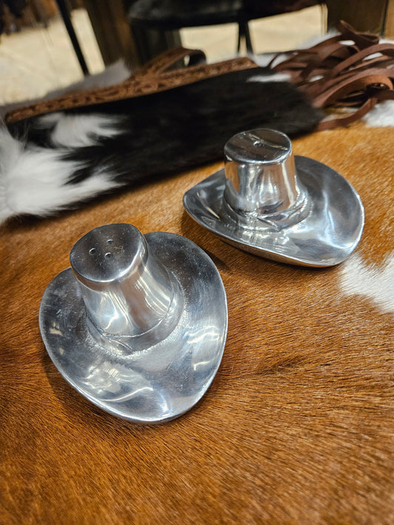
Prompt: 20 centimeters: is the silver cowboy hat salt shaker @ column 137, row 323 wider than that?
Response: No.

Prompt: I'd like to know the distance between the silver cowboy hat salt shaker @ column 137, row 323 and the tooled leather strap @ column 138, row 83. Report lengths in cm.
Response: My estimate is 22.4 centimeters.

